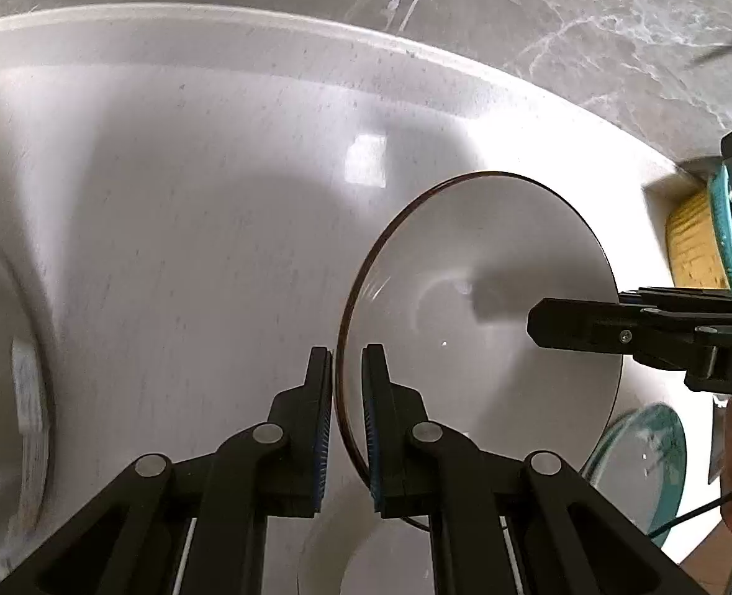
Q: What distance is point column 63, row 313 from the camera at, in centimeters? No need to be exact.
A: around 20 cm
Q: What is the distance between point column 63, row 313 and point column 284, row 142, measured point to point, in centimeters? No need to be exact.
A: around 21 cm
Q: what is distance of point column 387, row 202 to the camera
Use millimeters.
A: around 295 mm
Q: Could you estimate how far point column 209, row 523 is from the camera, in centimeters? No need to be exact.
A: around 5 cm
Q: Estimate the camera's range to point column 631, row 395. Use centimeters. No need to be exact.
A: around 33 cm
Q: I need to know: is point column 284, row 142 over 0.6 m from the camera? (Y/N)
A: N
